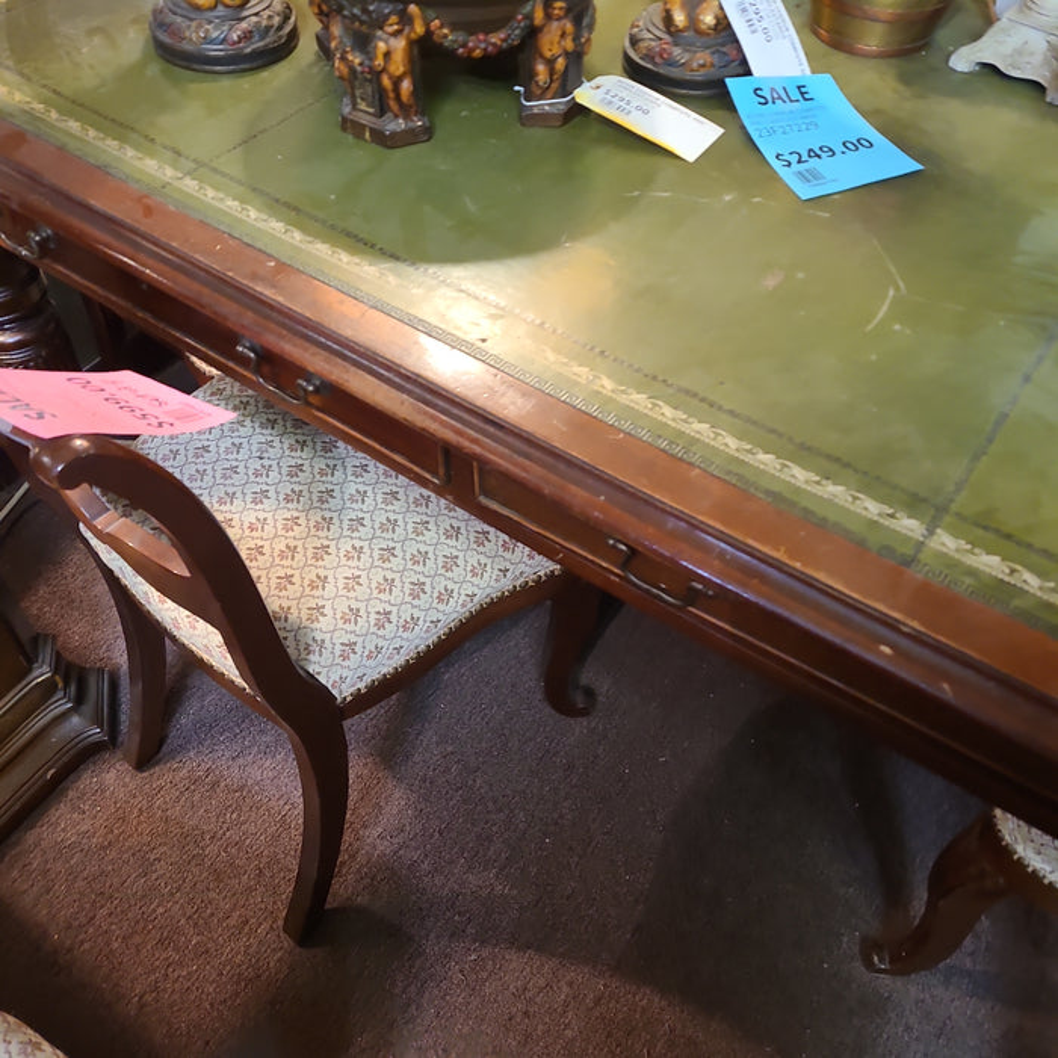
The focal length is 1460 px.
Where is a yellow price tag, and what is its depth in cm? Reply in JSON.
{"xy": [649, 115], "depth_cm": 106.0}
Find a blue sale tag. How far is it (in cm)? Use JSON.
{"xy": [815, 135], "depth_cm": 105.1}
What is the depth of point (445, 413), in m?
0.900
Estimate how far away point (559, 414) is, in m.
0.886
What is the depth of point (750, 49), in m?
1.076
